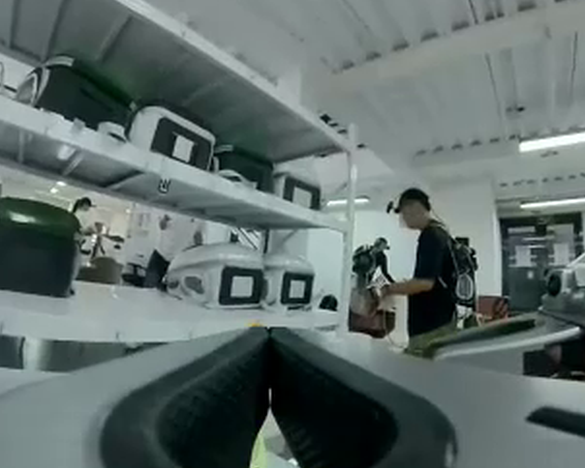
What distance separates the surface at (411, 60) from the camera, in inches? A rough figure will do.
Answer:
76 inches
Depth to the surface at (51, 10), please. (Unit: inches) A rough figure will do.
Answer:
22 inches
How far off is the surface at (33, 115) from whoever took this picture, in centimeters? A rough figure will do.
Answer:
44 centimeters
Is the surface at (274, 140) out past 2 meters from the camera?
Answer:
No
